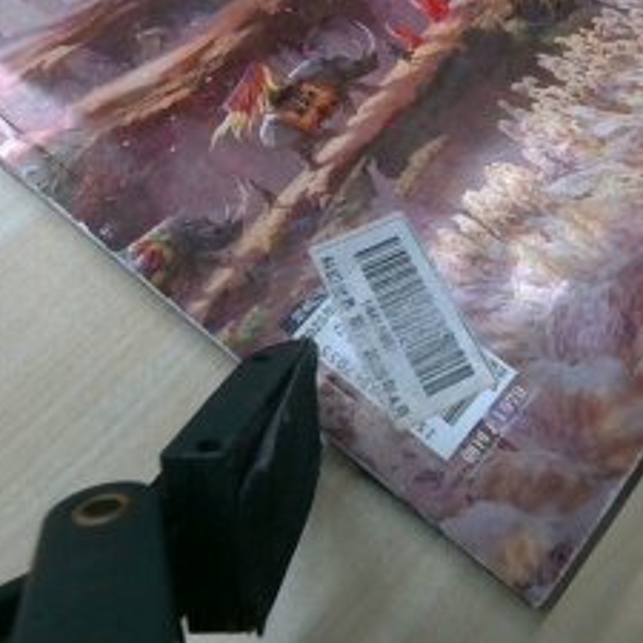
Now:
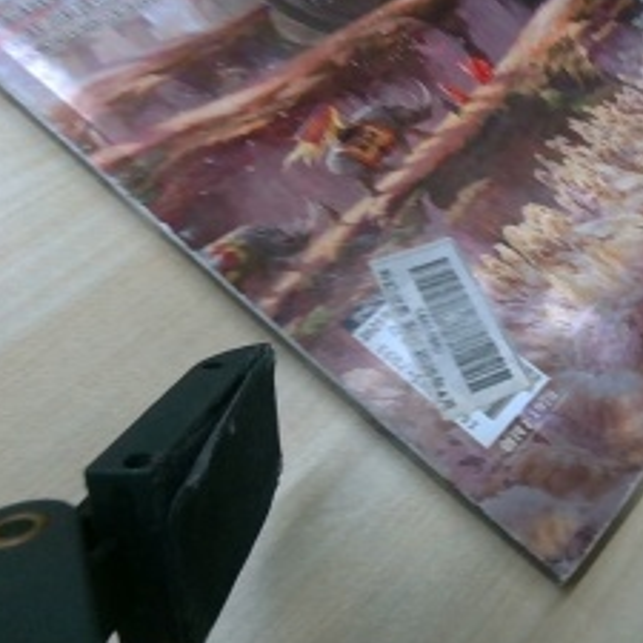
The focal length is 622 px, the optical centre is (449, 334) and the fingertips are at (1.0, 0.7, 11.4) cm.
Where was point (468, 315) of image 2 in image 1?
[423, 304]
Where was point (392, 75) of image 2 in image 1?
[332, 20]
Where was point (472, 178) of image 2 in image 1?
[426, 137]
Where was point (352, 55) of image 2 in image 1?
[286, 0]
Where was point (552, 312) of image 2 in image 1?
[521, 292]
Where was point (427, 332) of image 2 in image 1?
[376, 328]
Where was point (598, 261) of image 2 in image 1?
[574, 225]
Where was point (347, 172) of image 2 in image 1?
[282, 143]
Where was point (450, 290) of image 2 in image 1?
[401, 274]
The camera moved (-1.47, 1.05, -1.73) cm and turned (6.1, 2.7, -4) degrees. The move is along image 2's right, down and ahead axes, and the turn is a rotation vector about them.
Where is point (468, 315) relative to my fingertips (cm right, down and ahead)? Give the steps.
In image 1: (423, 304)
Lens distortion: small
Corrected for the turn = (423, 304) rotated by (-6.1, -2.7, 4) degrees = (393, 367)
Shift in x = 393 - 468 = -75 px
Pixels from centre = 393 - 449 = -56 px
Depth = (focal length * move right - pixels from centre * move ahead) / shift = (622 * (-1.47) - (-56) * (-1.73)) / (-75) = (-914.34 - 96.88) / (-75) = -1011.22 / (-75) = 13.5 cm
Right of the camera = (x - centre x) * depth / focal length = (468 - 449) * 13.5 / 622 = 0.4 cm
Down from the camera = (y - centre y) * depth / focal length = (315 - 334) * 13.5 / 622 = -0.4 cm
Offset = (right, down, depth) - fingertips = (0.4, -0.4, 13.5) - (1.0, 0.7, 11.4) = (-0.6, -1.1, 2.1) cm
Between the fingers? no
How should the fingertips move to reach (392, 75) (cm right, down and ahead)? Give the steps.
In image 1: (332, 20)
Lens distortion: small
Corrected for the turn = (332, 20) rotated by (-6.1, -2.7, 4) degrees = (327, 89)
Shift in x = 327 - 392 = -65 px
Pixels from centre = 327 - 449 = -122 px
Depth = (focal length * move right - pixels from centre * move ahead) / shift = (622 * (-1.47) - (-122) * (-1.73)) / (-65) = (-914.34 - 211.06) / (-65) = -1125.4 / (-65) = 17.3 cm
Right of the camera = (x - centre x) * depth / focal length = (392 - 449) * 17.3 / 622 = -1.6 cm
Down from the camera = (y - centre y) * depth / focal length = (75 - 334) * 17.3 / 622 = -7.2 cm
Offset = (right, down, depth) - fingertips = (-1.6, -7.2, 17.3) - (1.0, 0.7, 11.4) = (-2.6, -7.9, 5.9) cm
Between the fingers? no
